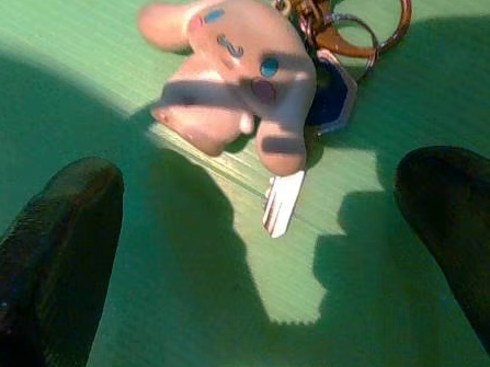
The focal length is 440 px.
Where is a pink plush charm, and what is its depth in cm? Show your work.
Pixel: (234, 71)
Edges: (166, 84), (315, 84)
Apparent size = 315 - 166 = 149 px
Actual size: about 3.5 cm
Depth = focal length * actual size / apparent size = 440 * 3.5 / 149 = 10.3 cm
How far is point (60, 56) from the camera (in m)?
0.128
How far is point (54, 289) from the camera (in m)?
0.064
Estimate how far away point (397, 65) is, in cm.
11.2
